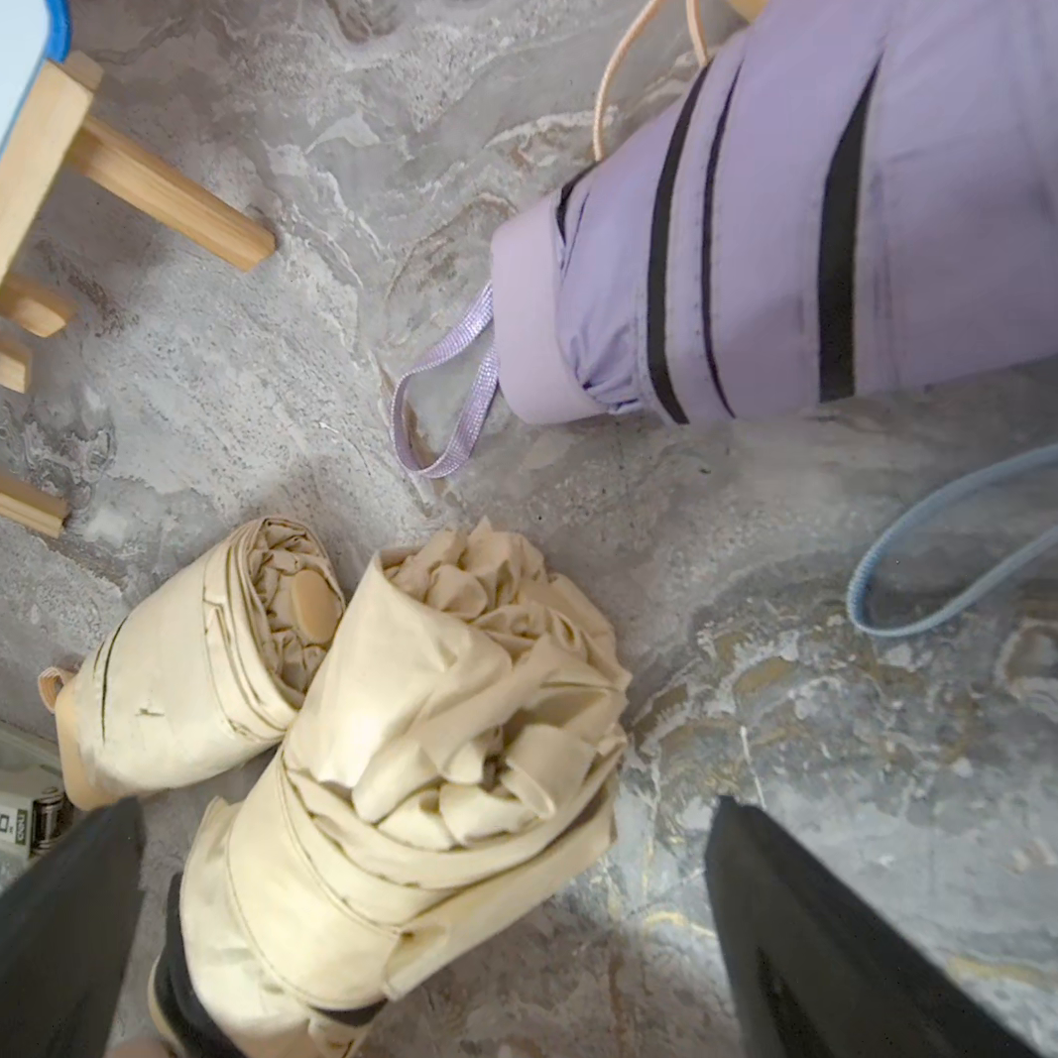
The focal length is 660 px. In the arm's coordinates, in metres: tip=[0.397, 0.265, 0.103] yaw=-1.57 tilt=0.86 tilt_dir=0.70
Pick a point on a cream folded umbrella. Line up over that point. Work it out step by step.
Cream folded umbrella: pixel (445, 678)
Where the gripper would land: (548, 783)
Offset right in the image ≈ -0.018 m
Offset up in the image ≈ 0.017 m
Image right, in the arm's axes = (cos(yaw), sin(yaw)) = (cos(-1.57), sin(-1.57)) = (0.001, -1.000)
Image up, in the arm's axes = (-sin(yaw), cos(yaw)) = (1.000, 0.001)
Move = offset right · image right + offset up · image up = -0.018 · (0.001, -1.000) + 0.017 · (1.000, 0.001) = (0.017, 0.018) m
Goal = tip + move = (0.397, 0.265) + (0.017, 0.018) = (0.414, 0.283) m
Length of the move = √(0.017² + 0.018²) = 0.025 m
Already lined up (within 0.02 m)? 0.025 ≥ 0.02, so no
